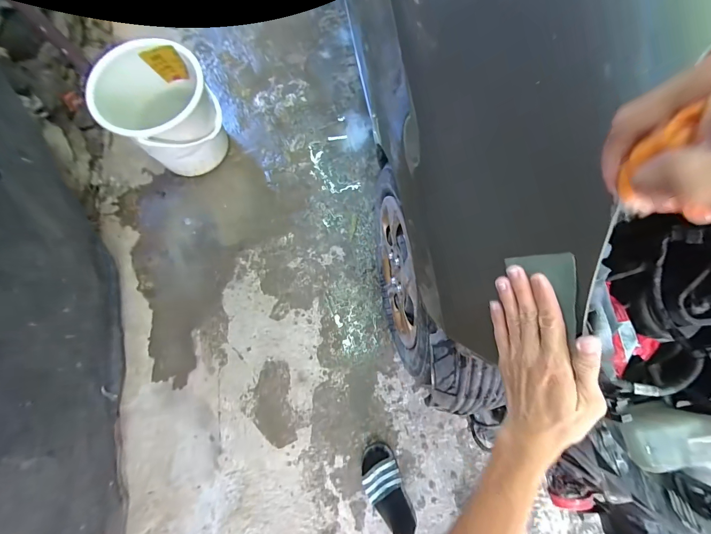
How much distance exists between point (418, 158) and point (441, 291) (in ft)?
0.67

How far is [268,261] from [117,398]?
2.124 feet

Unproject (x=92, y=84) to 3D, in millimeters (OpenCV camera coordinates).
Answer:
(-780, -540, 917)

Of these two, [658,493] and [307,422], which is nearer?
[658,493]

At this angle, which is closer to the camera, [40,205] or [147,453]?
[40,205]

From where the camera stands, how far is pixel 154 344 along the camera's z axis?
1.06 m

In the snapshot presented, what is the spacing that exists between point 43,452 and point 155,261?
2.042ft

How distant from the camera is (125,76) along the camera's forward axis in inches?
38.94

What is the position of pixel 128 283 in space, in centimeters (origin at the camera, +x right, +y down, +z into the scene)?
(-80.3, 6.0, 109.2)

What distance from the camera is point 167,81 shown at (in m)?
1.08

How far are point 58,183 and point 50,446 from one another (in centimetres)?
71.2

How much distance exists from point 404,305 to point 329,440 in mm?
529

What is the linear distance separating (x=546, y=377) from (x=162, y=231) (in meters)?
1.26

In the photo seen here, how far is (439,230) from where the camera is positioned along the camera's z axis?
0.47 meters

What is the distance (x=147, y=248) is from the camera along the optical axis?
1.13m

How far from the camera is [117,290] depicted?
3.450 ft

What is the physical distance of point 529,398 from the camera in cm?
30.6

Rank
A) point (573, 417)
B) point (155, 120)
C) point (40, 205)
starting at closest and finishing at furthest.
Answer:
1. point (573, 417)
2. point (40, 205)
3. point (155, 120)

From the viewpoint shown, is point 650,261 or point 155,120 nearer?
point 650,261

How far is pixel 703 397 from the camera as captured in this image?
22.69 inches

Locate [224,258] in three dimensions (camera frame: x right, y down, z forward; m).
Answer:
(-0.477, -0.030, 1.123)

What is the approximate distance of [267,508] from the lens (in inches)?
36.34

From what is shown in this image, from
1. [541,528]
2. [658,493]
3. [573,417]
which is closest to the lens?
[573,417]
